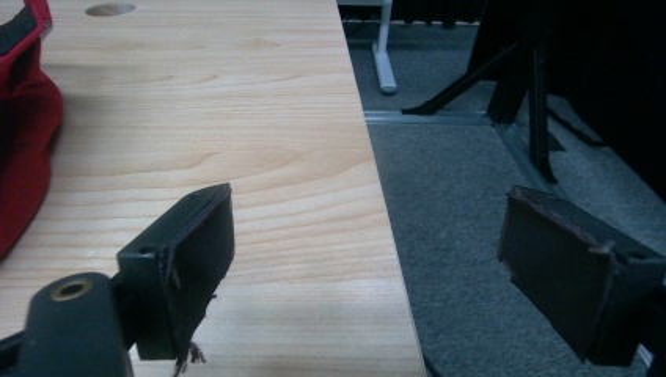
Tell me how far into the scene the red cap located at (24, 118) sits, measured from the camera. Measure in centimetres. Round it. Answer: The depth is 21 cm.
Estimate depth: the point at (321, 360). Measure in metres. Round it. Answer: Roughly 0.12 m from the viewpoint.
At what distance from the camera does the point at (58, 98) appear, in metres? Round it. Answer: Looks like 0.23 m.
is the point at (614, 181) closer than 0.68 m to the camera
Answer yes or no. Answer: No
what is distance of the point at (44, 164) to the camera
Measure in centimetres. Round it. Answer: 18 cm, roughly.
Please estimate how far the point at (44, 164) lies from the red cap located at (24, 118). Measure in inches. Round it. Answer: About 2 in.
